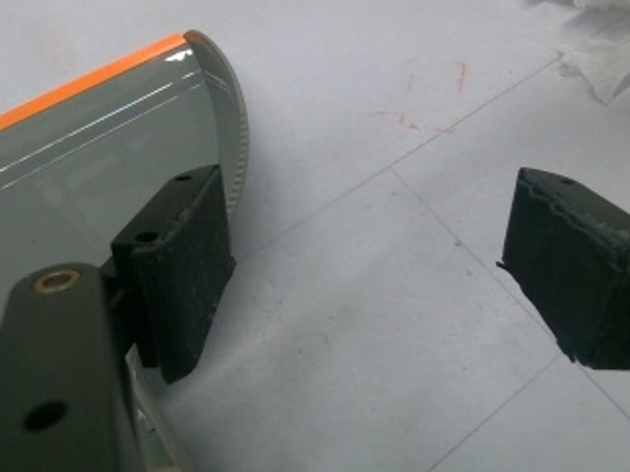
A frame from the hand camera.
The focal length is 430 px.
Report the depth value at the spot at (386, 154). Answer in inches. Roughly 7.0 inches.
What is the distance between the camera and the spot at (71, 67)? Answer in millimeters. 217 millimeters from the camera.
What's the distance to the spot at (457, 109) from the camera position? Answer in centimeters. Roughly 18.5 centimeters.
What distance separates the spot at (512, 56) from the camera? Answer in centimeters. 19.6 centimeters.
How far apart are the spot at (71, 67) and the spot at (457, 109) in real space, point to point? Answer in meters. I'd say 0.187 meters.
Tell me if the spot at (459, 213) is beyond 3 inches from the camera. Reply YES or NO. YES
